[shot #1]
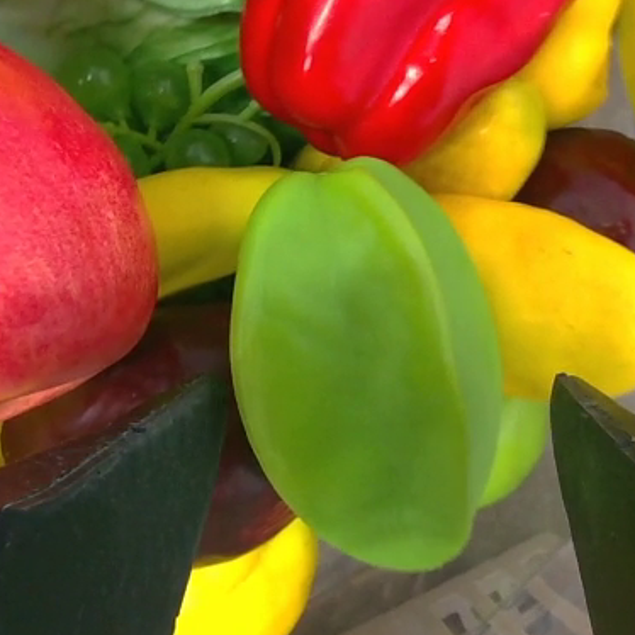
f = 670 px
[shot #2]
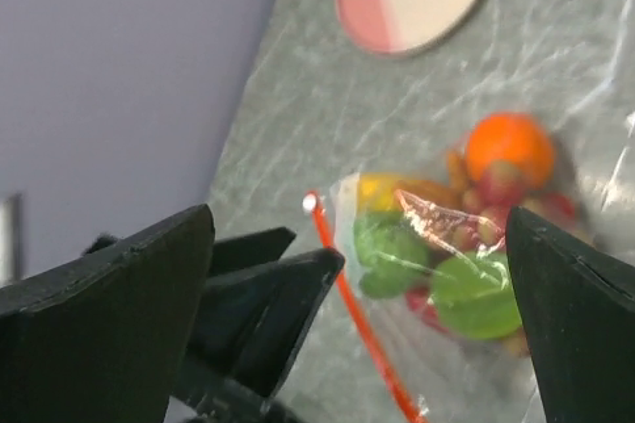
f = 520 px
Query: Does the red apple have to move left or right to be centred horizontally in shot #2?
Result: left
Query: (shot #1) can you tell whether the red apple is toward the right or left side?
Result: left
